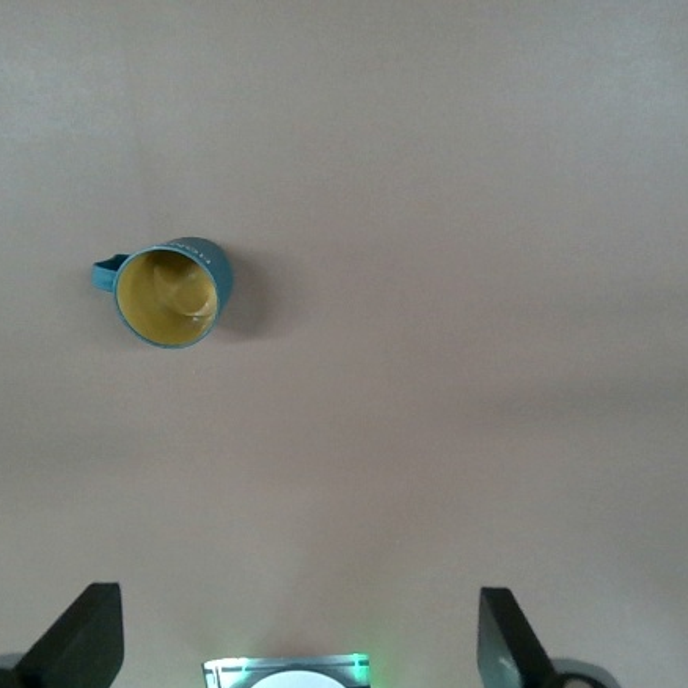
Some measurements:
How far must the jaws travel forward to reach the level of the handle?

about 13.1 inches

